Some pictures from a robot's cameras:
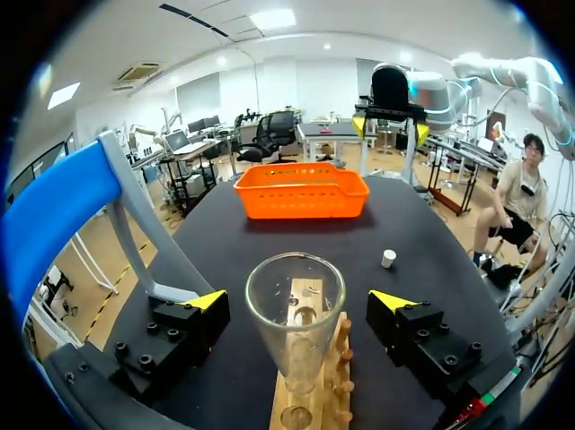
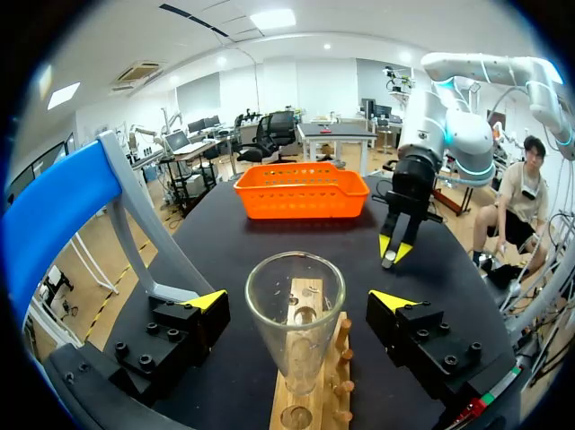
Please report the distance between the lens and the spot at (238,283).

0.29 metres

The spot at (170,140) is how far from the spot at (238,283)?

2.12 metres

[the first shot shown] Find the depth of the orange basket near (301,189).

0.38 metres

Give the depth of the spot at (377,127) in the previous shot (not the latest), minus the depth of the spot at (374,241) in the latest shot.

3.38 metres

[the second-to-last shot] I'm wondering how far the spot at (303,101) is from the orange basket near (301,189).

4.94 metres

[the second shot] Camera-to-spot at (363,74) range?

3.69 metres

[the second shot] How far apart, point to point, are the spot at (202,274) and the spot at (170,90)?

6.82 metres

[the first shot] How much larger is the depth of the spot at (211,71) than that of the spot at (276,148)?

1.17 metres

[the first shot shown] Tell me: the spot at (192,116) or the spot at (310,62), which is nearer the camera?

the spot at (310,62)

